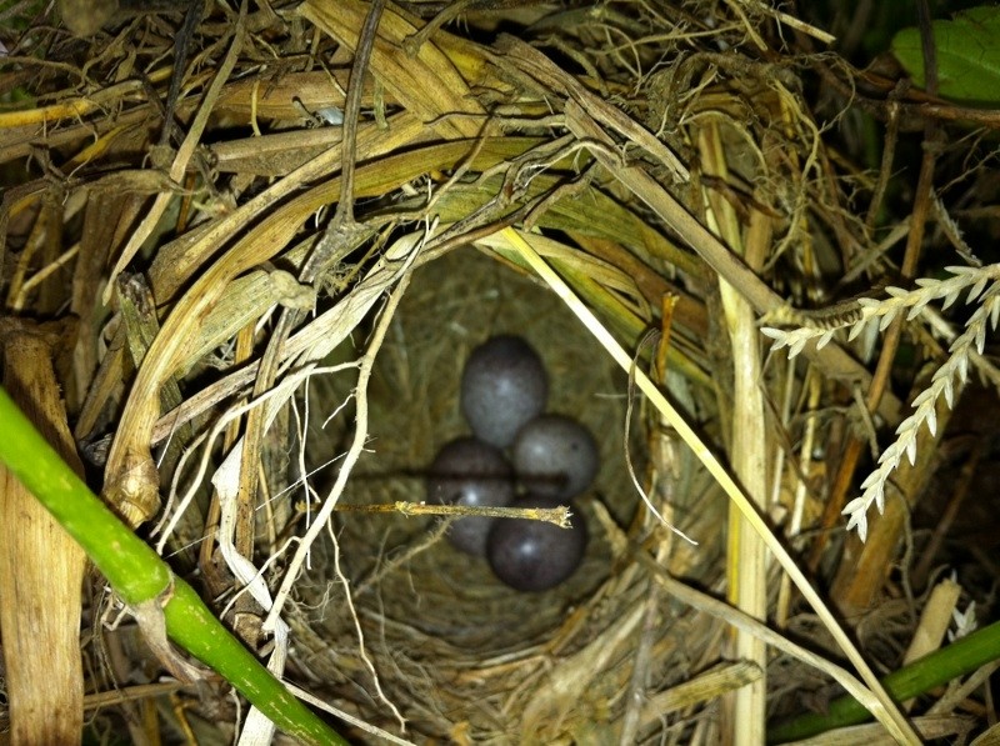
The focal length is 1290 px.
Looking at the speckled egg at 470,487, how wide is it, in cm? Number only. 1.5
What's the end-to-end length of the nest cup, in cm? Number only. 8.0
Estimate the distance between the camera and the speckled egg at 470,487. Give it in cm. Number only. 22.7
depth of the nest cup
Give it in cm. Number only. 20.5
